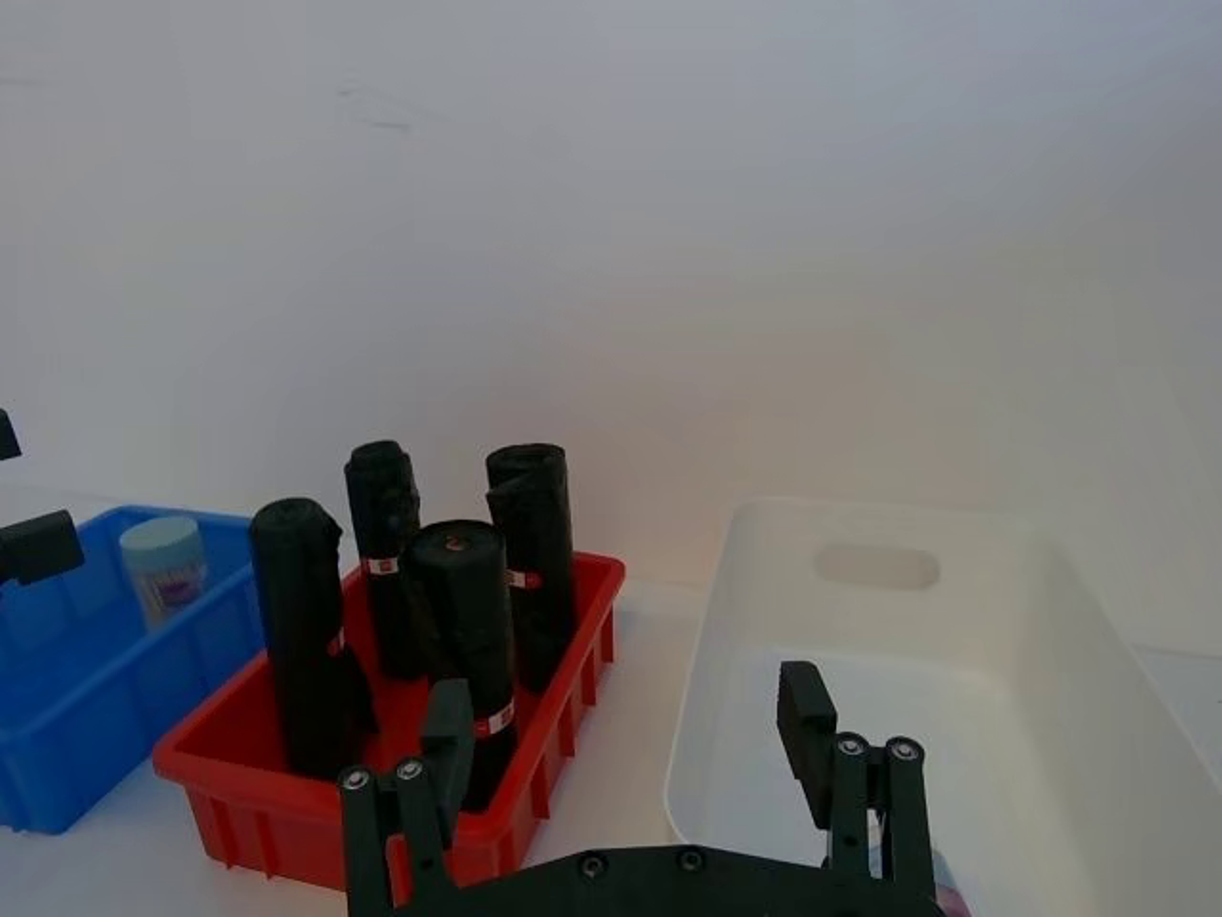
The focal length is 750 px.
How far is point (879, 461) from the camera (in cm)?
53.6
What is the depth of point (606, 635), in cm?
50.9
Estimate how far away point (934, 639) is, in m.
0.49
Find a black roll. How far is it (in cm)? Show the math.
Pixel: (325, 705)
Opposite edges: (267, 646), (342, 633)
Size in pixels = sqrt((342 - 267)^2 + (646 - 633)^2) = 76 px
Physical size: about 3.7 cm
Depth = focal length * physical size / size in pixels = 750 * 3.7 / 76 = 36.5 cm
